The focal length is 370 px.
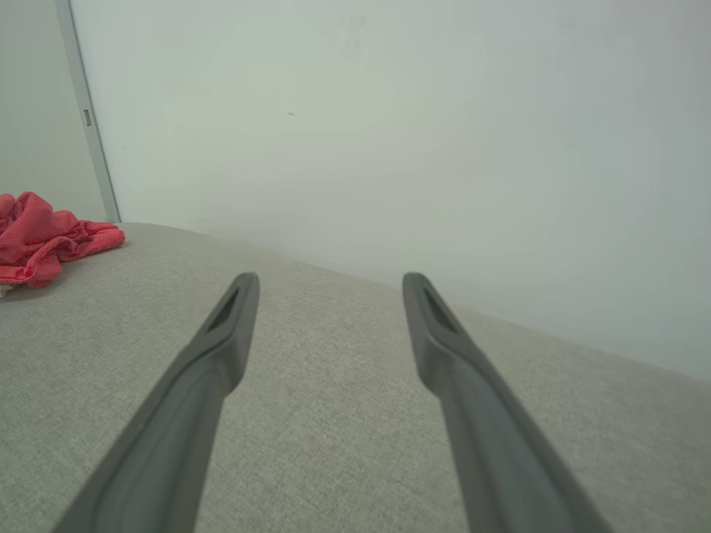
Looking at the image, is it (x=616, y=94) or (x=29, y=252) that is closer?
(x=29, y=252)

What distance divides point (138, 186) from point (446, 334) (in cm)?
97.4

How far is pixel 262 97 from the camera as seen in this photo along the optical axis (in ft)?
1.923

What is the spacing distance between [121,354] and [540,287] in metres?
0.482

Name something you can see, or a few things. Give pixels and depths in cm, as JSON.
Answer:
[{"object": "garment", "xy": [4, 237], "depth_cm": 30.7}]

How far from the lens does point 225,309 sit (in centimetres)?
9.0

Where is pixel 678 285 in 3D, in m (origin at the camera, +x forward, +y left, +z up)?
(0.420, -0.363, -0.021)

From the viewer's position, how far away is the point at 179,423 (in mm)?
63

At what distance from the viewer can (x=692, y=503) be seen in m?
0.181

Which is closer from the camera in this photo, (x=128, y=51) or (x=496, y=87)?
(x=496, y=87)

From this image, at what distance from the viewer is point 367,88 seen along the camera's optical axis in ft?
1.647

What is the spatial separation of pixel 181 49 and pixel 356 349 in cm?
66.7

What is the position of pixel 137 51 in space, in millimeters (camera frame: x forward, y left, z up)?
(681, 441, 438)

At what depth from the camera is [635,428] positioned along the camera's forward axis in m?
0.225

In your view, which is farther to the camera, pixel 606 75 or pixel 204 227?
pixel 204 227

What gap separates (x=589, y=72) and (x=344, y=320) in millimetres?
367

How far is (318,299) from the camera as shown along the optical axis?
35.0cm

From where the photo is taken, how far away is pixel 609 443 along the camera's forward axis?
21.3 centimetres
